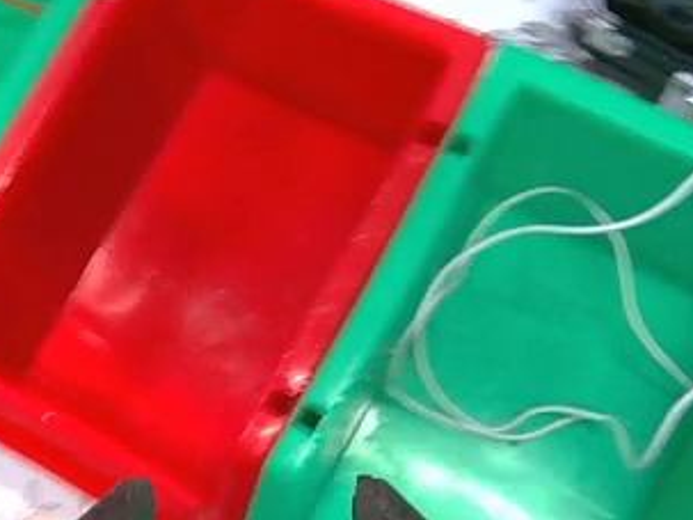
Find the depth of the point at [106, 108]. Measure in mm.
304 mm
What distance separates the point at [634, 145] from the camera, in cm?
27.0 cm
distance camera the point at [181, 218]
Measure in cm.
34.5 cm
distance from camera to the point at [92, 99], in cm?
29.3 cm
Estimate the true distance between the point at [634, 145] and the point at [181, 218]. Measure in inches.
6.4 in
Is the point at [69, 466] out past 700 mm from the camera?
no
